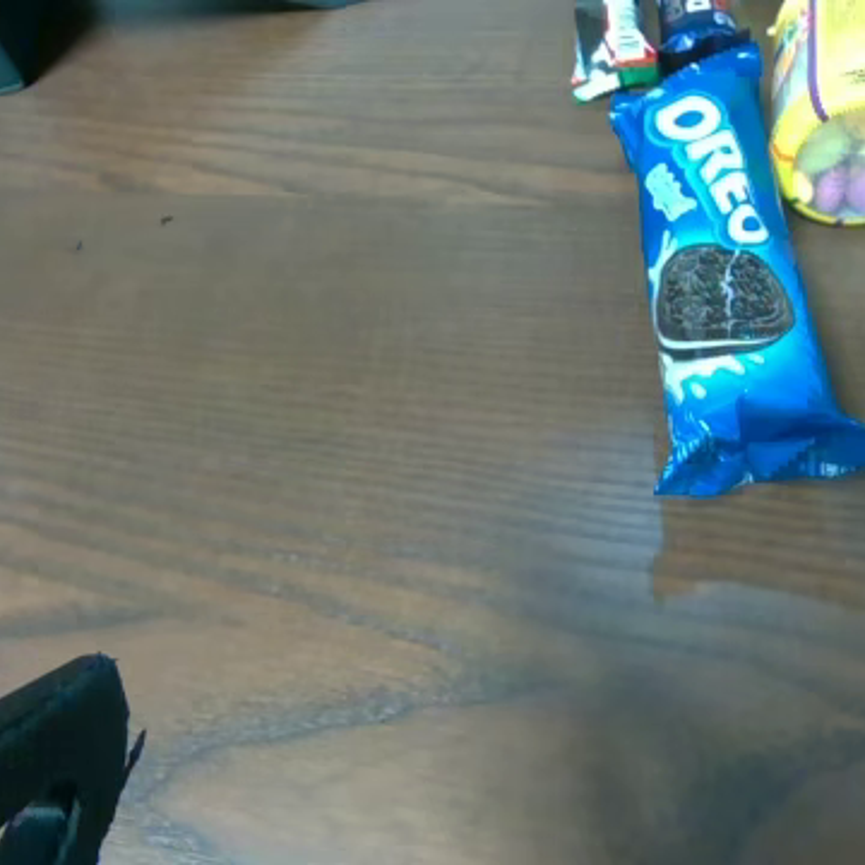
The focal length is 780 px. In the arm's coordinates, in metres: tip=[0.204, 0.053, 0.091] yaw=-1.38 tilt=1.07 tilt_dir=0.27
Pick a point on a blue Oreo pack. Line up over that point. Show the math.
Blue Oreo pack: at (765, 428)
Where the gripper would land: (556, 846)
Gap right in the picture ≈ 0.059 m
Gap up in the picture ≈ 0.089 m
Picture right, in the arm's axes = (cos(yaw), sin(yaw)) = (cos(-1.38), sin(-1.38)) = (0.190, -0.982)
Picture up, in the arm's axes = (-sin(yaw), cos(yaw)) = (0.982, 0.190)
Move = gap right × picture right + gap up × picture up = 0.059 × (0.190, -0.982) + 0.089 × (0.982, 0.190) = (0.099, -0.041) m
Target = tip + move = (0.204, 0.053) + (0.099, -0.041) = (0.303, 0.012) m
Length of the move = √(0.099² + (-0.041)²) = 0.107 m
Lined up to begin with (within 0.02 m)? 0.107 ≥ 0.02, so no
